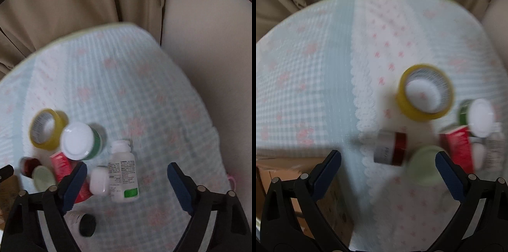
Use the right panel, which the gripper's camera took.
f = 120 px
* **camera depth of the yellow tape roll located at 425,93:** 20 centimeters.
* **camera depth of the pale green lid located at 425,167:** 16 centimeters.
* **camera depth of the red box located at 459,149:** 15 centimeters.
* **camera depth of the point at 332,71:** 20 centimeters.
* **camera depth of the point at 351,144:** 19 centimeters.
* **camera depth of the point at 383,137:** 16 centimeters.
